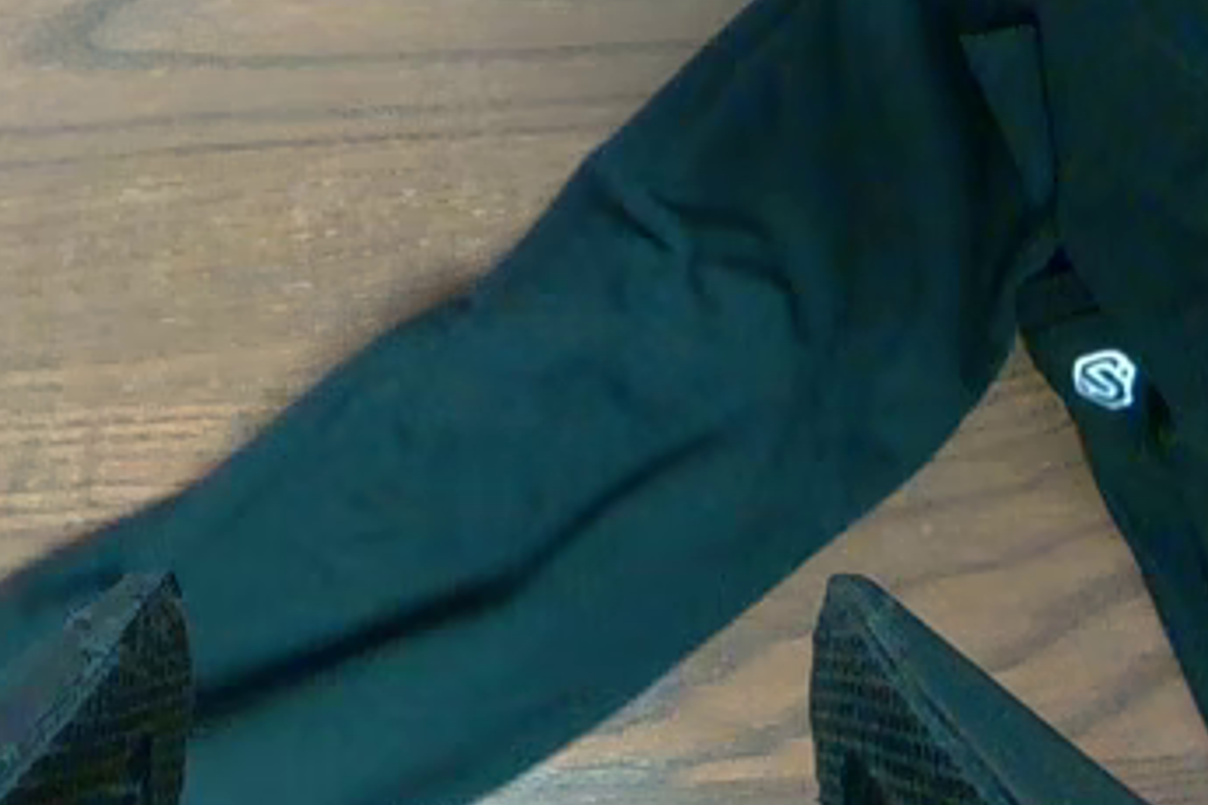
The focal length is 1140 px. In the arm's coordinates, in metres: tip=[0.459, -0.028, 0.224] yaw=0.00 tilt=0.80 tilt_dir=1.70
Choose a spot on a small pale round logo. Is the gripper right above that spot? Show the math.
Small pale round logo: pixel (1108, 372)
Where the gripper would land: (618, 671)
Gap right in the picture ≈ 0.134 m
Gap up in the picture ≈ 0.075 m
Picture right, in the arm's axes = (cos(yaw), sin(yaw)) = (cos(0.00), sin(0.00)) = (1.000, 0.000)
Picture up, in the arm's axes = (-sin(yaw), cos(yaw)) = (0.000, 1.000)
Move = gap right × picture right + gap up × picture up = 0.134 × (1.000, 0.000) + 0.075 × (0.000, 1.000) = (0.134, 0.075) m
Target = tip + move = (0.459, -0.028) + (0.134, 0.075) = (0.593, 0.047) m
Length of the move = √(0.134² + 0.075²) = 0.154 m
Lined up (within 0.02 m)? 0.154 ≥ 0.02, so no
